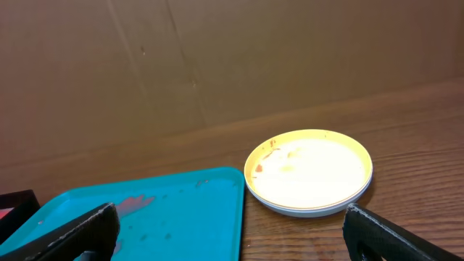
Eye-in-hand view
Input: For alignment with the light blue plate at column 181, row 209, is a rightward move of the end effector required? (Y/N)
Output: N
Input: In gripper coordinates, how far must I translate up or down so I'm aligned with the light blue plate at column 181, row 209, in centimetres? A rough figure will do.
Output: down: 20cm
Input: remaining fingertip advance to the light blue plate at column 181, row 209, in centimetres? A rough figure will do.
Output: approximately 21cm
